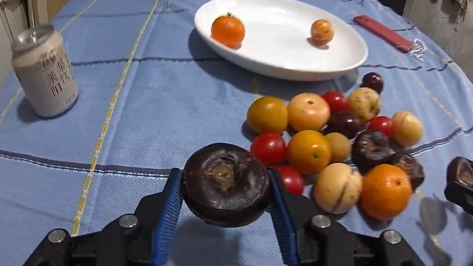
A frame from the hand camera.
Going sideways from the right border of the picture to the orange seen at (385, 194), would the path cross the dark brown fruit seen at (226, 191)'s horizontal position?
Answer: No
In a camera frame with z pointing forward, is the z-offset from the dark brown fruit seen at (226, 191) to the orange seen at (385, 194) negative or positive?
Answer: Positive
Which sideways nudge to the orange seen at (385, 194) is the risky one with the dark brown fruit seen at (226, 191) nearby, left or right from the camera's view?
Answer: Left
